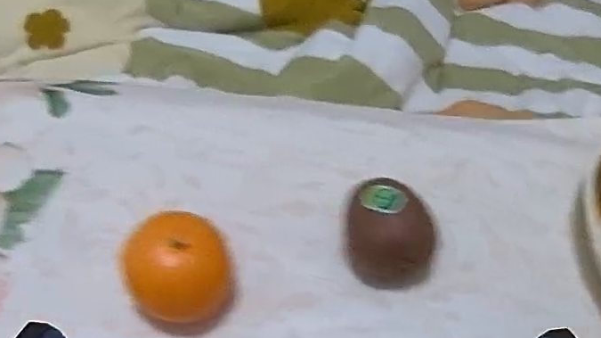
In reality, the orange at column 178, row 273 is 57 mm wide.
